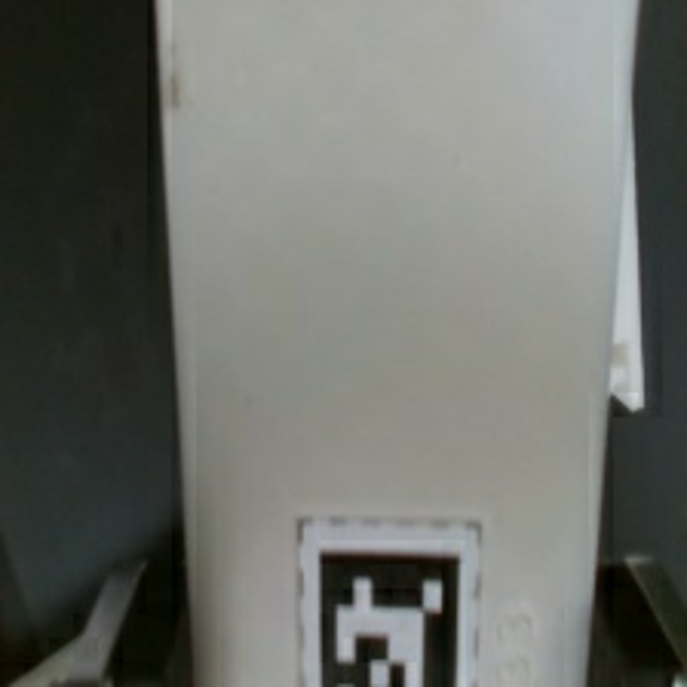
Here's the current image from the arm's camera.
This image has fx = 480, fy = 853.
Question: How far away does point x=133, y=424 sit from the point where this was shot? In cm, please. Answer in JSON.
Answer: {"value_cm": 28.4}

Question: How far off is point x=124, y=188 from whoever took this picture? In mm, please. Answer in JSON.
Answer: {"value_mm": 269}

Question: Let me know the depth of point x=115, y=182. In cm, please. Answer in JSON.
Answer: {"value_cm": 26.9}

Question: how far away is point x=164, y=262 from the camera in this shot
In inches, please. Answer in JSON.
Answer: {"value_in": 10.8}

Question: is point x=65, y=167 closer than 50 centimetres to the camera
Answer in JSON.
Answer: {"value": true}

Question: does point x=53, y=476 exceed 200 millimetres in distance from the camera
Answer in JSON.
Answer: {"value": true}

